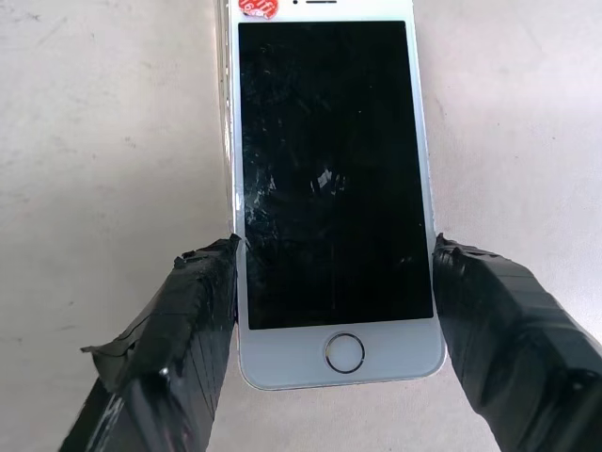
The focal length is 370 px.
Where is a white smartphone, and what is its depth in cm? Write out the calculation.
Position in the image: (331, 200)
Edge pixels: (232, 198), (428, 183)
Size in pixels = √((428 − 232)² + (198 − 183)²) = 197 px
Actual size ≈ 5.3 cm
Depth = focal length × actual size ÷ size in pixels = 370 × 5.3 ÷ 197 = 10.0 cm
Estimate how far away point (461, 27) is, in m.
0.12
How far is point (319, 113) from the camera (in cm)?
10.1
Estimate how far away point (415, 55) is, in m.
0.11
